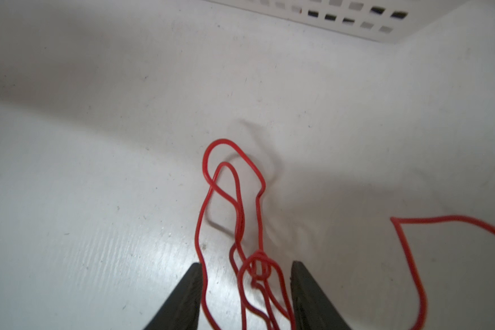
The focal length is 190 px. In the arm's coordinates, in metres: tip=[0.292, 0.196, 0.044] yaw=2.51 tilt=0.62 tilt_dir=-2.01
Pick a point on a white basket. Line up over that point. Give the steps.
White basket: at (380, 20)
Spot straight below the gripper: (250, 252)
Gap right in the image: about 0.076 m
Gap up in the image: about 0.125 m
Image right, in the arm's axes = (cos(yaw), sin(yaw)) = (cos(2.51), sin(2.51)) = (-0.807, 0.590)
Image up, in the arm's axes = (-sin(yaw), cos(yaw)) = (-0.590, -0.807)
Move = gap right * image right + gap up * image up = 0.076 * (-0.807, 0.590) + 0.125 * (-0.590, -0.807) = (-0.135, -0.056) m
New position = tip + move = (0.292, 0.196) + (-0.135, -0.056) = (0.157, 0.140) m
Length of the move = sqrt((-0.135)^2 + (-0.056)^2) = 0.146 m
Lined up before the move (within 0.02 m)? 0.146 >= 0.02, so no
